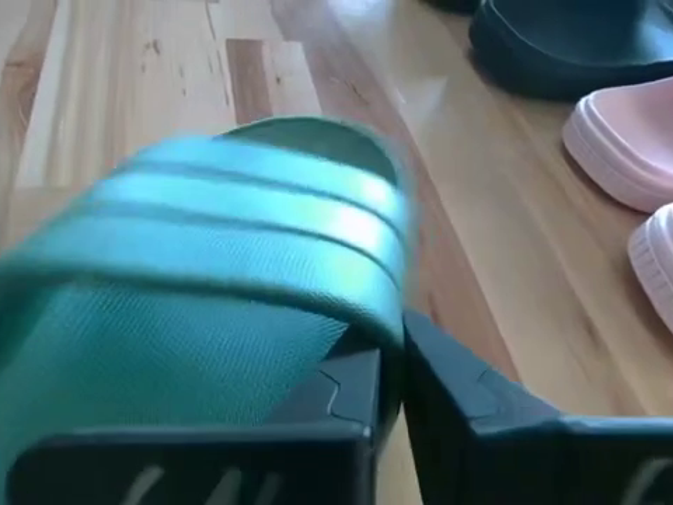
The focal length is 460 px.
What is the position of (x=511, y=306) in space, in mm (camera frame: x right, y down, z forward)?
(72, 22, 184)

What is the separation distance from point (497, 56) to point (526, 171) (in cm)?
8.6

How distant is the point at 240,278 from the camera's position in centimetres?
9.2

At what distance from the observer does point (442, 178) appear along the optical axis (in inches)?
8.83

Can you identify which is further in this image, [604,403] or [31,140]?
[31,140]

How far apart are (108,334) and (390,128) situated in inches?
7.49

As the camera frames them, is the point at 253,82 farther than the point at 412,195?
Yes

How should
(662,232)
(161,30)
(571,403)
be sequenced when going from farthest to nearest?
(161,30) → (662,232) → (571,403)

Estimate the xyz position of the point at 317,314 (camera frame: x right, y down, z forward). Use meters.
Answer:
(-0.004, 0.012, 0.091)

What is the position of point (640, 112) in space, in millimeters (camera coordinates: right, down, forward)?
(169, -78, 246)

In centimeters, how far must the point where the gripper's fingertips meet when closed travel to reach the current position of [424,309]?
7.1

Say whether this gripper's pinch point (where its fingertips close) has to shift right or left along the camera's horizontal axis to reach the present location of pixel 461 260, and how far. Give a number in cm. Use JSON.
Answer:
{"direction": "right", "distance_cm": 4.0}

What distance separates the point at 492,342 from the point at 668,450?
0.469 feet

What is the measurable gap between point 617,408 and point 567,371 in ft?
0.070

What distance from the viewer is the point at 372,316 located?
9.0cm

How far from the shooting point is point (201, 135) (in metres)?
0.216

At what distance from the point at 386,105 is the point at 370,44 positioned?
6.4 cm

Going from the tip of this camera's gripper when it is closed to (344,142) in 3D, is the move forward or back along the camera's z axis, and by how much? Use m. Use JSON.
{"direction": "forward", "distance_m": 0.038}

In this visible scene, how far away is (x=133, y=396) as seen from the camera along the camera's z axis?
0.277 ft

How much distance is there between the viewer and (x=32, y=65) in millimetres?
227

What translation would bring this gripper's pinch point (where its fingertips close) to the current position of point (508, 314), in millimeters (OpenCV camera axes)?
(55, 6, 72)

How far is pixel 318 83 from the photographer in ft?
0.842

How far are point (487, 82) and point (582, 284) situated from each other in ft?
0.505

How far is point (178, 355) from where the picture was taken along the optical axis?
0.087 metres

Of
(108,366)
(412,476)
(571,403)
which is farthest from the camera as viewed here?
(571,403)

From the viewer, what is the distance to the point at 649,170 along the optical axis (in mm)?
215

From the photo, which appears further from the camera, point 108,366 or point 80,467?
point 108,366
